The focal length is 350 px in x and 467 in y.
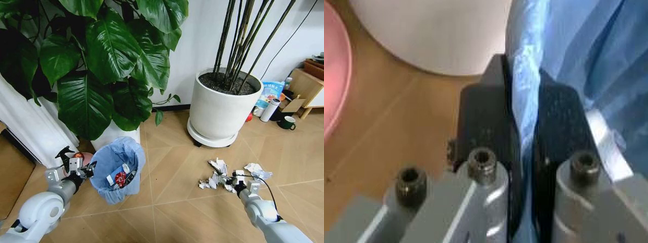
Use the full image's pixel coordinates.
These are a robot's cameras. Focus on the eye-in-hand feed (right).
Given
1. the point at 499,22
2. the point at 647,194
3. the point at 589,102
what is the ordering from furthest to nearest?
the point at 499,22
the point at 589,102
the point at 647,194

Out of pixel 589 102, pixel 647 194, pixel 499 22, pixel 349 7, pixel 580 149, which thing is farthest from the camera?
pixel 349 7

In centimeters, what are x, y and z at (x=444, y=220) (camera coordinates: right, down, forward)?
(-0.8, 1.5, 7.4)

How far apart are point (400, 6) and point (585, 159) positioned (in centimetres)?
36.5

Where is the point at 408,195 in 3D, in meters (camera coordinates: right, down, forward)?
(-0.019, 0.014, 0.090)

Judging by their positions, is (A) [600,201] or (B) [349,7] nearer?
(A) [600,201]

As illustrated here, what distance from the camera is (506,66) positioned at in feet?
0.397

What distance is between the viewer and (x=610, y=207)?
7.9 centimetres

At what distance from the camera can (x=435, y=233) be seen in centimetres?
7.2

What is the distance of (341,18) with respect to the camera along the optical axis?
49.1 centimetres

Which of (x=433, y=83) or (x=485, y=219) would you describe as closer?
(x=485, y=219)

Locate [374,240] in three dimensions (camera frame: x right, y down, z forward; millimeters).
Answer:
(-24, 19, 79)

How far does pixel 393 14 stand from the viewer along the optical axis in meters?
0.430

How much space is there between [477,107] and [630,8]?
0.492 ft

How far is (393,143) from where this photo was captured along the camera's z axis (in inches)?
17.86

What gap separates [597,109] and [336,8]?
0.388 meters

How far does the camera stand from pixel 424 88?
48.5 centimetres

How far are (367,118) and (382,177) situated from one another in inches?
2.53

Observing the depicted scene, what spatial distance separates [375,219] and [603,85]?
0.215 m

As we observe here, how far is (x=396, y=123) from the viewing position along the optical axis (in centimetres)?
46.3

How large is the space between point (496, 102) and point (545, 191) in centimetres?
2.5

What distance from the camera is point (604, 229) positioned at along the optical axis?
0.082 m

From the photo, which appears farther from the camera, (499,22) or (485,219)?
(499,22)
